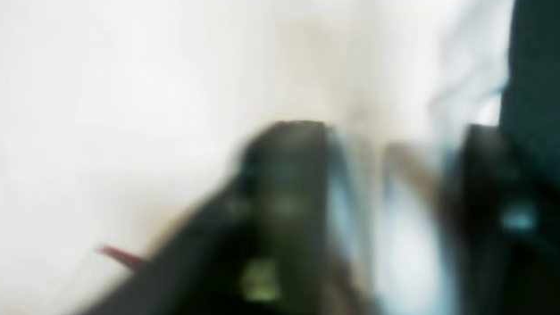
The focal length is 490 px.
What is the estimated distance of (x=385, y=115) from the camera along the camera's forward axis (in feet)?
0.35

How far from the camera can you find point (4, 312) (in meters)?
0.15

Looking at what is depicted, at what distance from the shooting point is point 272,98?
4.84 inches

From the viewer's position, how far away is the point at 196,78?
0.433 feet

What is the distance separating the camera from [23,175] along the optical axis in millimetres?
146

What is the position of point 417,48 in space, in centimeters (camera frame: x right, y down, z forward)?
(3.0, -2.3, 10.3)

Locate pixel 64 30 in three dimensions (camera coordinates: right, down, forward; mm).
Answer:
(-52, -31, 142)

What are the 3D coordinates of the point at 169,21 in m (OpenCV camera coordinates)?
(-0.026, -0.033, 0.134)

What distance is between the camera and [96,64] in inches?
5.51

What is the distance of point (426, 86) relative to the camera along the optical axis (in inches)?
4.05

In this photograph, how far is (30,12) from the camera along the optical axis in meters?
0.14

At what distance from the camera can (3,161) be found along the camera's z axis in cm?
14.7

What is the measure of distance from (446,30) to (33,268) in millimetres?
122
